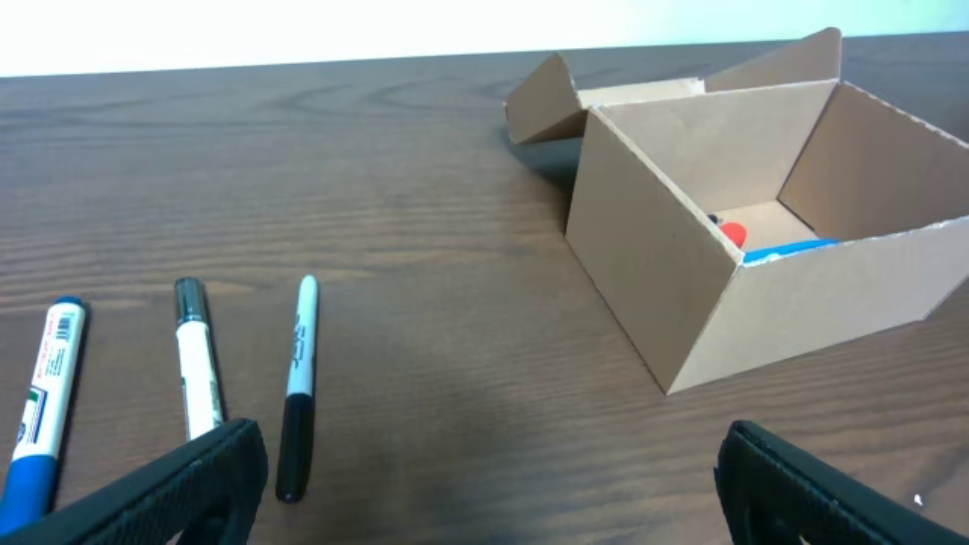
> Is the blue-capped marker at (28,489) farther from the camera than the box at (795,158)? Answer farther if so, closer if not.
closer
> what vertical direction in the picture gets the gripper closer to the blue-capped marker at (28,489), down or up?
down
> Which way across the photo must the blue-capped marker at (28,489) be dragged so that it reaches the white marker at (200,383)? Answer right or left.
right
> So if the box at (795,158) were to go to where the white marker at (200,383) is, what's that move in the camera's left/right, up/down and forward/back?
left: 14.5 inches / down: 5.5 inches / back: 4.9 inches
